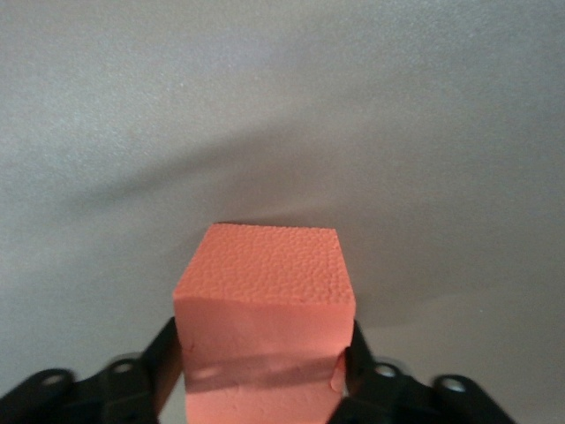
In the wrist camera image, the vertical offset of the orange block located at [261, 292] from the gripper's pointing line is 4.2 centimeters up.
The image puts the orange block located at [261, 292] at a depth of 11.0 centimeters.
